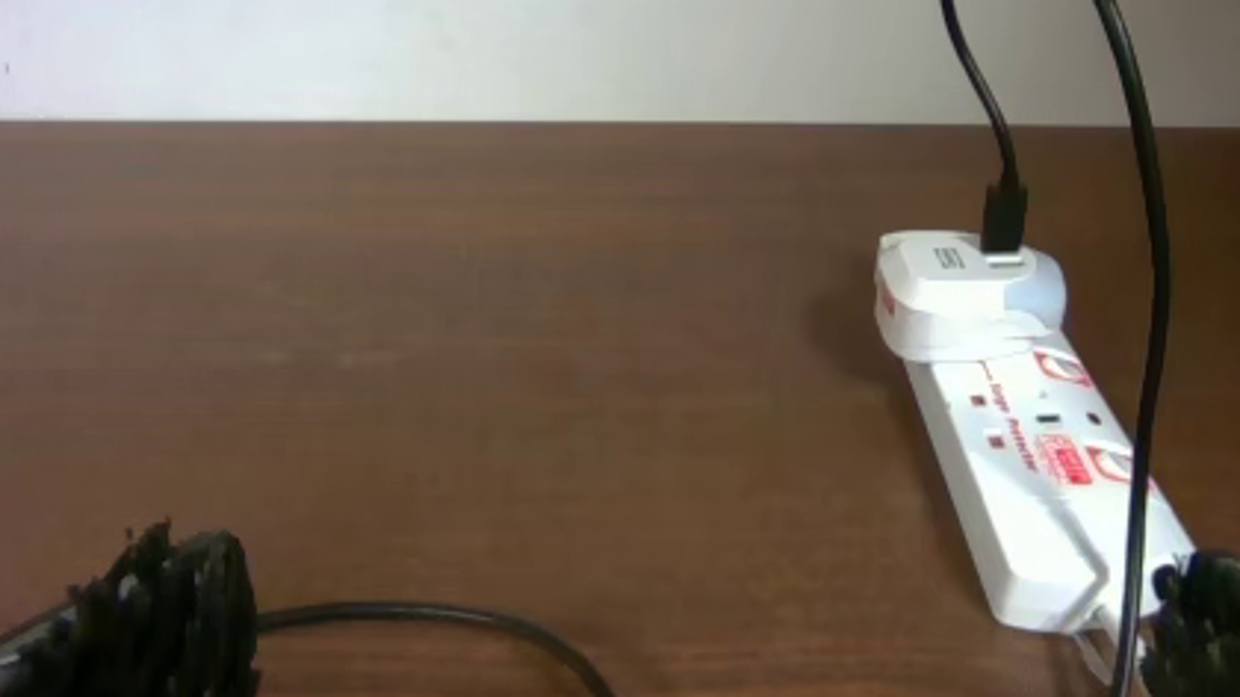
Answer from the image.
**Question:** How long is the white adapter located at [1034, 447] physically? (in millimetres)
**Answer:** It's about 156 millimetres long.

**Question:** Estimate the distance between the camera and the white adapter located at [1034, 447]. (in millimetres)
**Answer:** 331 millimetres.

